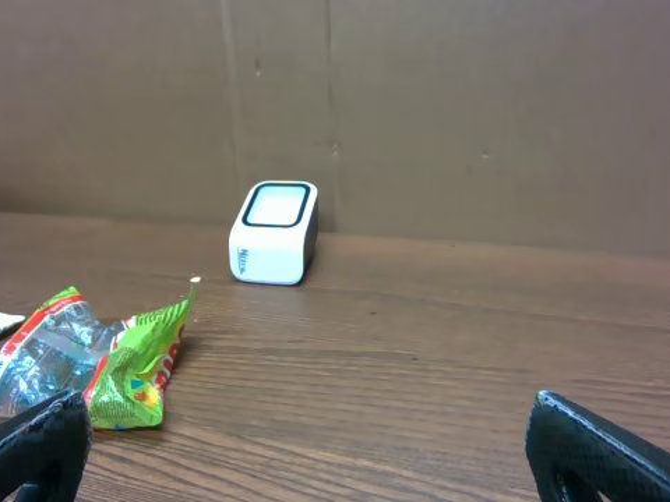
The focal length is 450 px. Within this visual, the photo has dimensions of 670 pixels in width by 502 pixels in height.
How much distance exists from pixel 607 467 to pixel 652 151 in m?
0.573

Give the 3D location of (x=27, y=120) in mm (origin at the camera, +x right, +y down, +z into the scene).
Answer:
(-523, -222, 731)

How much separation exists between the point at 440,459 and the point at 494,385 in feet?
0.300

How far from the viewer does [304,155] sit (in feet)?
2.078

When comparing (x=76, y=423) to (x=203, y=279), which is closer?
(x=76, y=423)

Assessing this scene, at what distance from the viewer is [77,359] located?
0.354 metres

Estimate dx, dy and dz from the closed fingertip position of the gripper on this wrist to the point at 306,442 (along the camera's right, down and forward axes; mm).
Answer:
(-14, 102, 225)

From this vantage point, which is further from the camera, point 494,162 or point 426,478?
point 494,162

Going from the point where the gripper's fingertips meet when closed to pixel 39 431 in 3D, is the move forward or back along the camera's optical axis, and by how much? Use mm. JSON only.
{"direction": "back", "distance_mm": 20}

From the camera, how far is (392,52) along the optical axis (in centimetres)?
54.9

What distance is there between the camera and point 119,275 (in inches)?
22.05

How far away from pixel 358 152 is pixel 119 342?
387 mm

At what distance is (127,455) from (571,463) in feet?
1.033

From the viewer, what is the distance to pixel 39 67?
68.1 cm

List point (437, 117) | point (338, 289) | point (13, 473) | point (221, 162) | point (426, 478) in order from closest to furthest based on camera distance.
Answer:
1. point (13, 473)
2. point (426, 478)
3. point (338, 289)
4. point (437, 117)
5. point (221, 162)

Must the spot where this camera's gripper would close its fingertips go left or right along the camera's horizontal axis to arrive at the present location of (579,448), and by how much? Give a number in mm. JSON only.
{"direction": "right", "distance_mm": 48}

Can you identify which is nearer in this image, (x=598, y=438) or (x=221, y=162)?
(x=598, y=438)

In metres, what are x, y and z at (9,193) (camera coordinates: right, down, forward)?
(-0.617, -0.110, 0.812)

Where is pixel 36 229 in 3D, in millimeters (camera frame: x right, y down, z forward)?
(-498, -36, 721)

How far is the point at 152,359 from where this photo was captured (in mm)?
358

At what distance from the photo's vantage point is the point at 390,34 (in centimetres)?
54.1

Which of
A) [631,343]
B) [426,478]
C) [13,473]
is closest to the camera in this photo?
[13,473]

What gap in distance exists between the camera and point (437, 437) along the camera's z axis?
1.066ft

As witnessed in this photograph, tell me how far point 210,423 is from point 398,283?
0.875 ft

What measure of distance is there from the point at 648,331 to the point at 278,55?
511 millimetres

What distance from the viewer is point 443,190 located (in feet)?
1.991

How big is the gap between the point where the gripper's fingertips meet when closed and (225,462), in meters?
0.248
